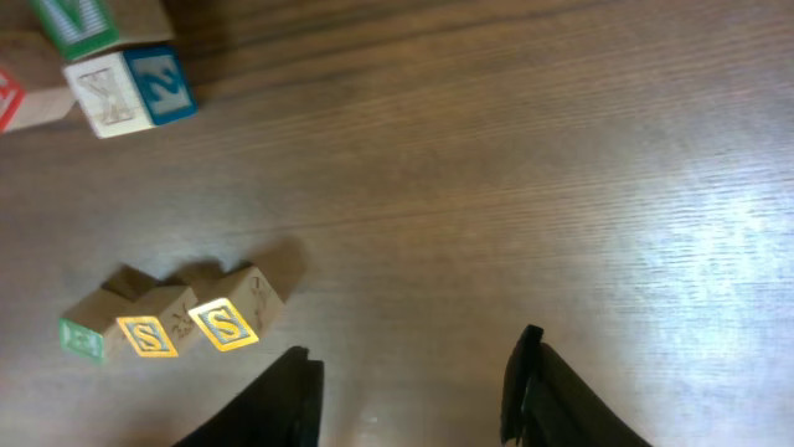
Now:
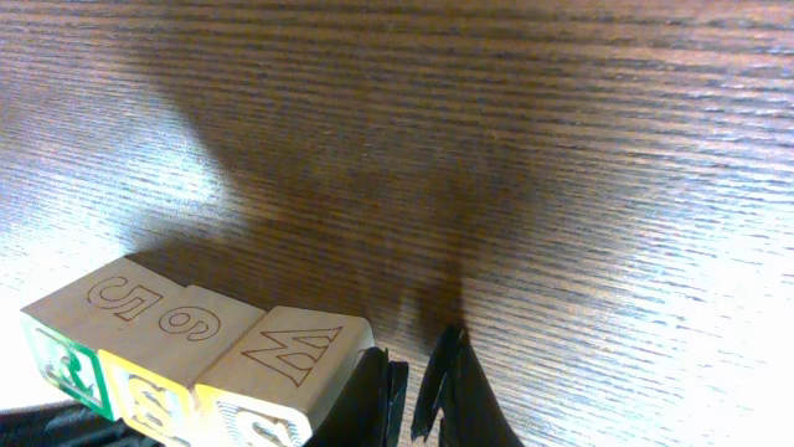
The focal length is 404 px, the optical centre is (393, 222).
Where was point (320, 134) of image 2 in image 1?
[188, 198]
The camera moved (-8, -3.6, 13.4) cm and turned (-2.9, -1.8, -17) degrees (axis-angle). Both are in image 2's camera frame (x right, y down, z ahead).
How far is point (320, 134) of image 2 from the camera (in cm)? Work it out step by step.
Same point in image 1: (188, 198)
Lens distortion: small
With the camera's turn undone = (188, 198) rotated by (2.9, 1.8, 17) degrees = (221, 121)
Parallax in x = 221 - 320 = -99 px
Pixels from centre = 221 - 393 = -172 px
Depth = (focal length * move right - pixels from centre * move ahead) / parallax = (404 * (-8) - (-172) * 13.4) / (-99) = (-3232 - (-2304.8)) / (-99) = -927.2 / (-99) = 9.4 cm
